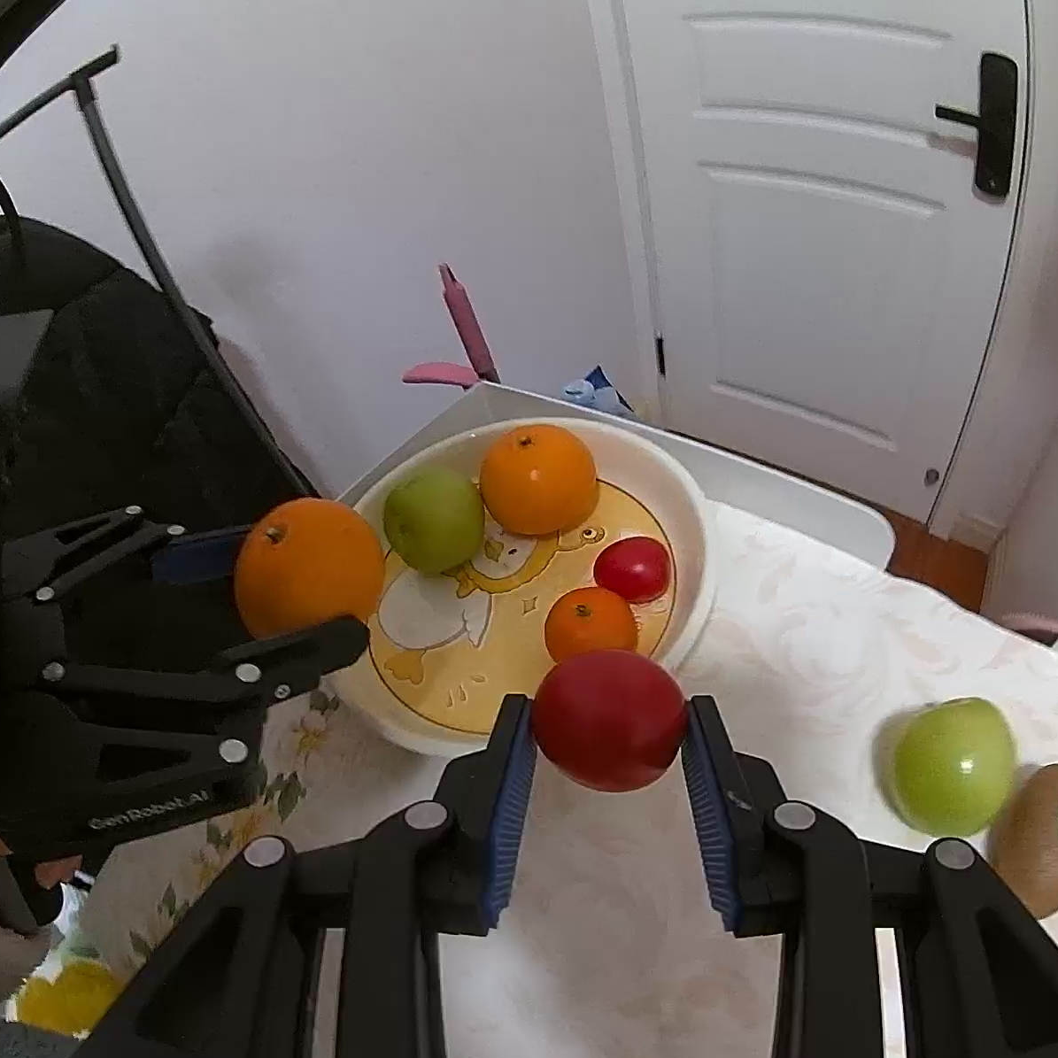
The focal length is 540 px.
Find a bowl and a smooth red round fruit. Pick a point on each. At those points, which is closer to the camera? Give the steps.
Bowl: pixel (458, 641), depth ≈ 25.4 cm
Smooth red round fruit: pixel (610, 716), depth ≈ 10.8 cm
Compare the depths: 10.8 < 25.4
Closer: smooth red round fruit
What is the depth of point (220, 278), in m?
0.464
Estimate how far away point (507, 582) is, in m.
0.273
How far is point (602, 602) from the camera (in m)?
0.223
